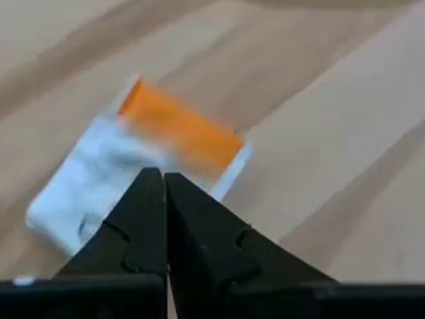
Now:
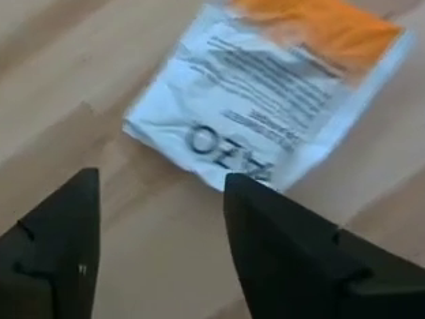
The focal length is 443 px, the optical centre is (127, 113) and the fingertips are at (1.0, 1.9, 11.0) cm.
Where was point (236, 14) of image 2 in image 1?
[121, 125]
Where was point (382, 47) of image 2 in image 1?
[230, 155]
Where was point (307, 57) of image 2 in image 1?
[175, 161]
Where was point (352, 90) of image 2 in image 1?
[210, 187]
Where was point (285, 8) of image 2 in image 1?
[159, 122]
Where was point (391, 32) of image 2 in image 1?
[236, 143]
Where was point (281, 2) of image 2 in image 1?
[156, 116]
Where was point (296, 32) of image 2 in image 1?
[167, 140]
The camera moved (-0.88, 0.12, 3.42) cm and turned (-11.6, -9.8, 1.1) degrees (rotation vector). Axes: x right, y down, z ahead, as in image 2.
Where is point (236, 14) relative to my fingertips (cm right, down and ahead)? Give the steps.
Match in image 1: (121, 125)
Lens distortion: small
Without the rotation = (121, 125) rotated by (11.6, 9.8, -1.1) degrees = (197, 33)
Disparity in x = 197 - 236 = -39 px
Pixels from centre = 197 - 127 = 70 px
Depth = (focal length * move right - pixels from centre * move ahead) / disparity = (443 * (-0.88) - 70 * 3.42) / (-39) = (-389.84 - 239.4) / (-39) = -629.24 / (-39) = 16.1 cm
Right of the camera = (x - centre x) * depth / focal length = (236 - 127) * 16.1 / 443 = 4.0 cm
Down from the camera = (y - centre y) * depth / focal length = (14 - 113) * 16.1 / 443 = -3.6 cm
Offset = (right, down, depth) - fingertips = (4.0, -3.6, 16.1) - (1.0, 1.9, 11.0) = (3.0, -5.5, 5.1) cm
Would the fingertips close on that exact spot? no
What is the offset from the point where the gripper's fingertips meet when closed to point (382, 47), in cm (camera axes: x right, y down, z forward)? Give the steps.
Match in image 1: (230, 155)
Lens distortion: small
Without the rotation = (230, 155) rotated by (11.6, 9.8, -1.1) degrees = (315, 62)
Disparity in x = 315 - 382 = -67 px
Pixels from centre = 315 - 127 = 188 px
Depth = (focal length * move right - pixels from centre * move ahead) / disparity = (443 * (-0.88) - 188 * 3.42) / (-67) = (-389.84 - 642.96) / (-67) = -1032.8 / (-67) = 15.4 cm
Right of the camera = (x - centre x) * depth / focal length = (382 - 127) * 15.4 / 443 = 8.9 cm
Down from the camera = (y - centre y) * depth / focal length = (47 - 113) * 15.4 / 443 = -2.3 cm
Offset = (right, down, depth) - fingertips = (8.9, -2.3, 15.4) - (1.0, 1.9, 11.0) = (7.9, -4.2, 4.4) cm
Would the fingertips close on that exact spot? no
